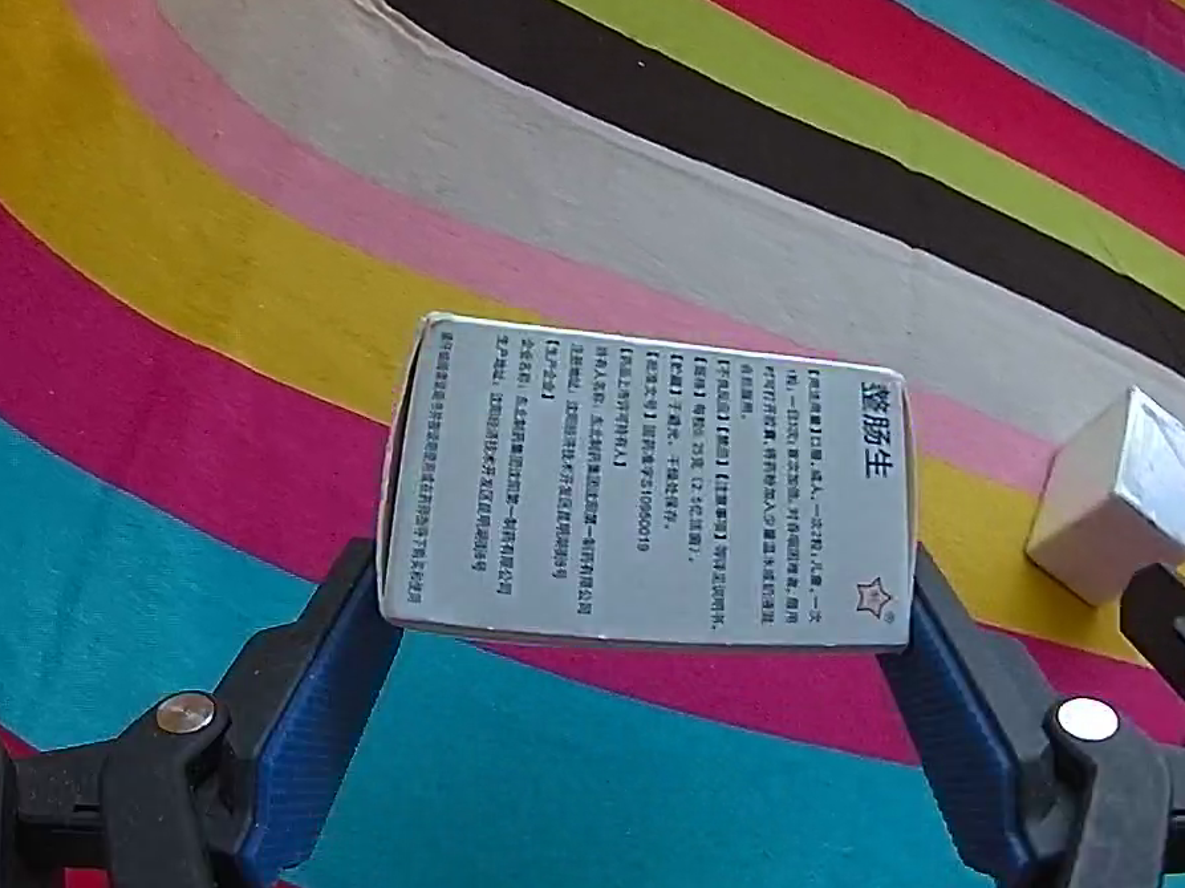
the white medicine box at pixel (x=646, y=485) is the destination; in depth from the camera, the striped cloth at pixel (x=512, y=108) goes closer
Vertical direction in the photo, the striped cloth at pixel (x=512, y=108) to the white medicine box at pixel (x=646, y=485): down.
